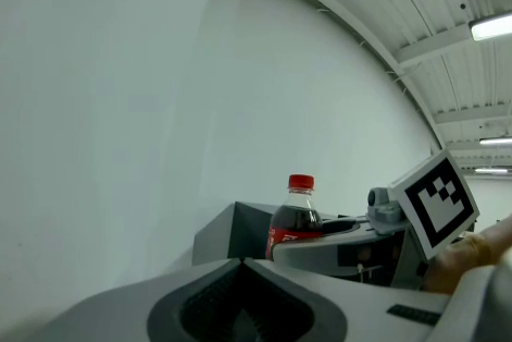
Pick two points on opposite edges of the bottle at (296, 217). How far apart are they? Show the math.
Real span ≈ 5.4 cm
Edges: (272, 217), (320, 217)
Span in pixels = 320 − 272 = 48 px
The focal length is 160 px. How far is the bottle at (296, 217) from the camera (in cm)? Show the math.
Depth = focal length × real span ÷ span in pixels = 160 × 5.4 ÷ 48 = 18.0 cm
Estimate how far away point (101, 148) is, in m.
0.493
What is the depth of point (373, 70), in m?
1.217
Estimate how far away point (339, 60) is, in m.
1.011
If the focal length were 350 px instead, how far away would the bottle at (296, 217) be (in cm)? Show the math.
Depth = focal length × real span ÷ span in pixels = 350 × 5.4 ÷ 48 = 39.4 cm
